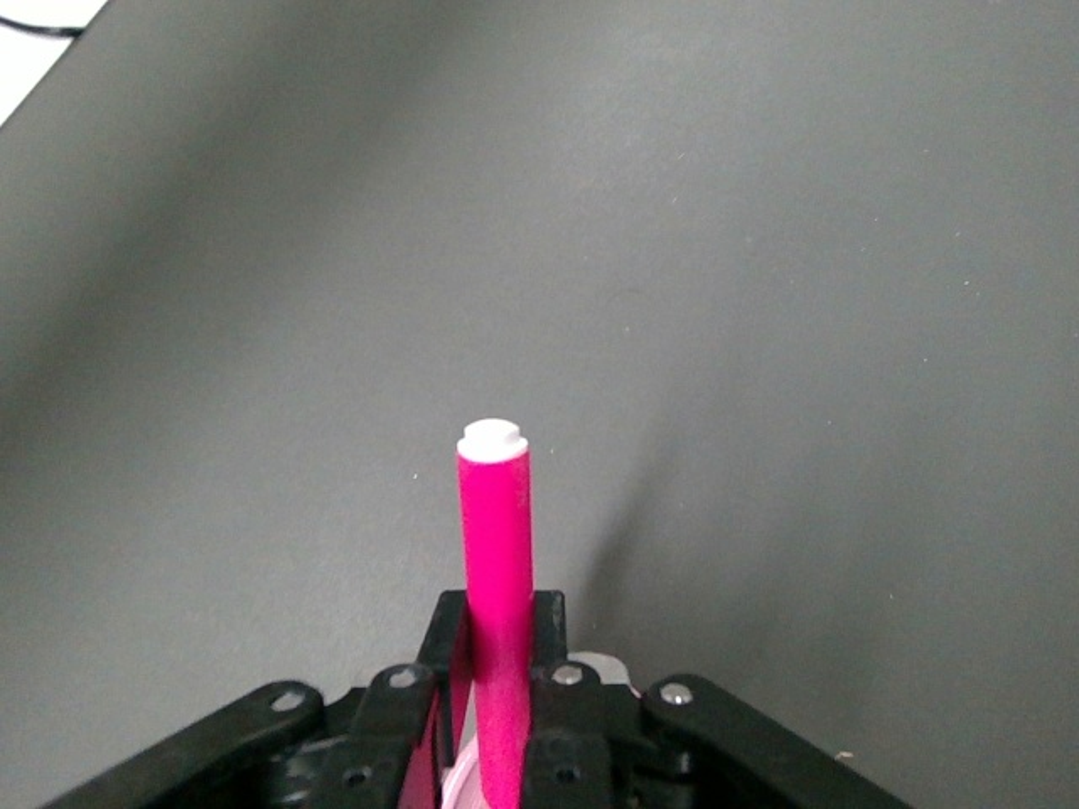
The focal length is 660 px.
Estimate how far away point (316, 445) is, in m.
0.32
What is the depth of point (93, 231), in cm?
35.0
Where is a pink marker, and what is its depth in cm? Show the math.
Pixel: (493, 450)
Opposite edges: (471, 615), (530, 611)
Apparent span = sqrt((530 - 471)^2 + (615 - 611)^2) = 59 px
Physical span ≈ 1.3 cm
Depth = focal length * physical span / apparent span = 660 * 1.3 / 59 = 14.5 cm
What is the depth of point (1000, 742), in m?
0.28
